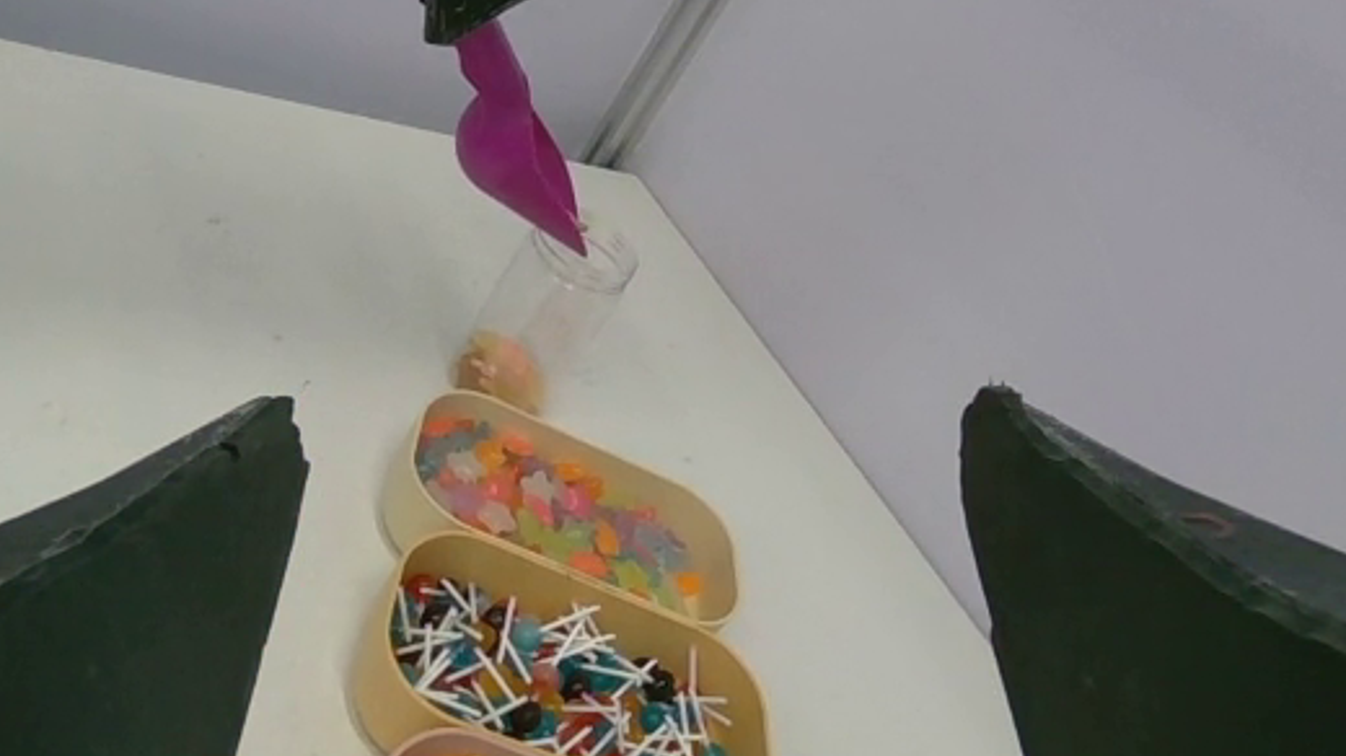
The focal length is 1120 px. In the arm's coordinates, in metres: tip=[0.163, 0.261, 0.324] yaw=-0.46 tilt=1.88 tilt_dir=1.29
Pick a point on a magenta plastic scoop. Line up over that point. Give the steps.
Magenta plastic scoop: at (511, 159)
Spot straight below the gripper: below the picture
Error right in the picture: about 0.010 m
Error up in the picture: about 0.373 m
Picture right, in the arm's axes = (cos(yaw), sin(yaw)) = (cos(-0.46), sin(-0.46)) = (0.896, -0.444)
Picture up, in the arm's axes = (-sin(yaw), cos(yaw)) = (0.444, 0.896)
Move = error right * picture right + error up * picture up = 0.010 * (0.896, -0.444) + 0.373 * (0.444, 0.896) = (0.175, 0.330) m
Goal = tip + move = (0.163, 0.261) + (0.175, 0.330) = (0.338, 0.591) m
Distance to move = sqrt(0.175^2 + 0.330^2) = 0.374 m
Lined up before moving (within 0.02 m)? 0.374 >= 0.02, so no
